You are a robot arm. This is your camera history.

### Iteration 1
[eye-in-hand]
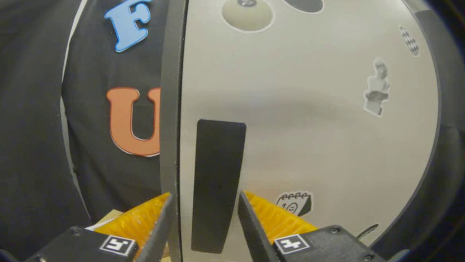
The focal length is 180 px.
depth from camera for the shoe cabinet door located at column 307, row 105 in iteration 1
Approximately 13.1 centimeters.
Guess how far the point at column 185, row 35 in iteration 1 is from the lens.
Approximately 12.5 centimeters.

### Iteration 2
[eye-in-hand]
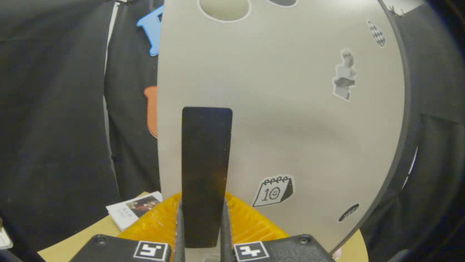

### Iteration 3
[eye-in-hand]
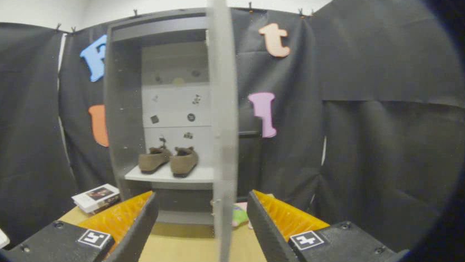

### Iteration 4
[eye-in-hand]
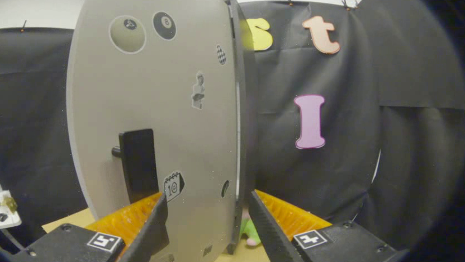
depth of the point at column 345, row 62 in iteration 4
Approximately 80.0 centimeters.
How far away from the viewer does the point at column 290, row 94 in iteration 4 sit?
Approximately 91.5 centimeters.
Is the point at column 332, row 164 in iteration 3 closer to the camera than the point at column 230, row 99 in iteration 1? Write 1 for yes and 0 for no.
0
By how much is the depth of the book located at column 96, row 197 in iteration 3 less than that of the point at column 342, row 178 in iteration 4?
22.6 centimeters.
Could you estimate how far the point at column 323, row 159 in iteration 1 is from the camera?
Approximately 13.8 centimeters.
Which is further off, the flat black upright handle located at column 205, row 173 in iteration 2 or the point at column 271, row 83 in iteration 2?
The point at column 271, row 83 in iteration 2.
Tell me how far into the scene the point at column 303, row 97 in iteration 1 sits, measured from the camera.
Approximately 13.0 centimeters.
